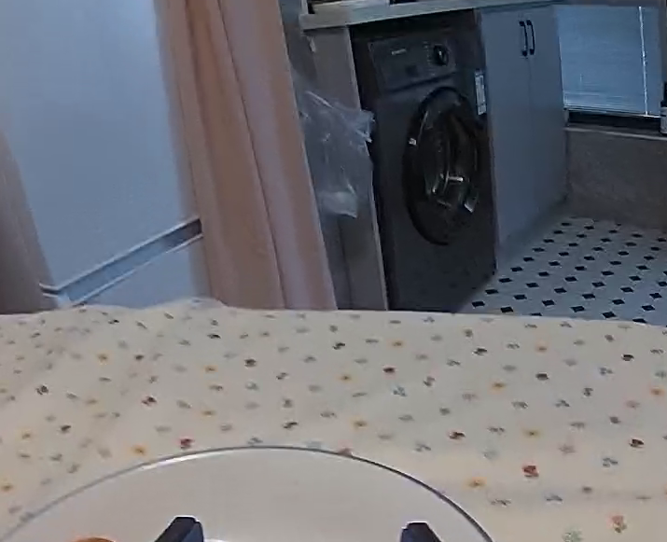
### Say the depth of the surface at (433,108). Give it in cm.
Maybe 180 centimeters.

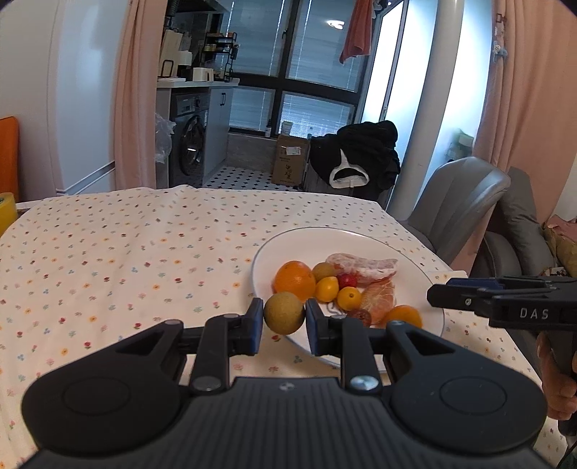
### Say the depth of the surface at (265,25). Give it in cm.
Maybe 206 centimeters.

